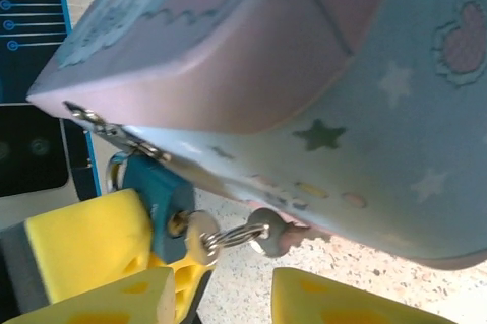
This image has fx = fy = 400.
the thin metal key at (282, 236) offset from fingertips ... Right: 15 mm, then up: 5 mm, then forward: 12 mm
